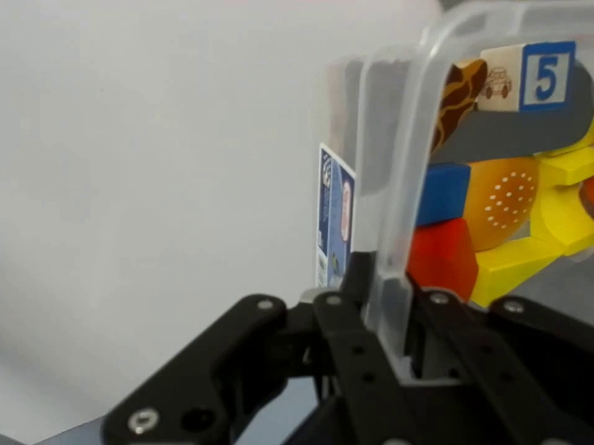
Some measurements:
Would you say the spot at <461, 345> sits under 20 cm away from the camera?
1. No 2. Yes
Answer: 2
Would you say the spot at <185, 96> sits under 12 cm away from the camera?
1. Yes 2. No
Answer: 2
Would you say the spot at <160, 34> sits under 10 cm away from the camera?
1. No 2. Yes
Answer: 1
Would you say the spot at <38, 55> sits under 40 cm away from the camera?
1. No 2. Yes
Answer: 2
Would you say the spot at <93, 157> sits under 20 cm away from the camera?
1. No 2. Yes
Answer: 1
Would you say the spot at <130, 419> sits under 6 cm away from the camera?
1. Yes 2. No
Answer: 2
